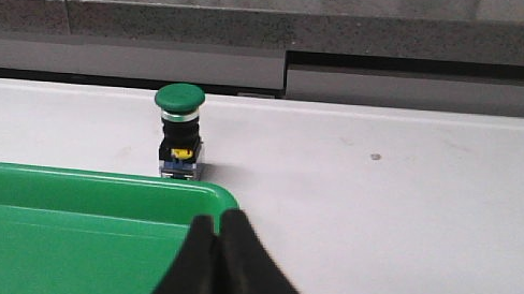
- Hey, is the green button off to the right of your fingertips? (yes/no)
- No.
- So in this frame, is the gripper off to the left or the right of the green tray at (x=13, y=268)?
- Right.
- In this photo, would you say the green button is down or up from the green tray at (x=13, y=268)?
- Up.
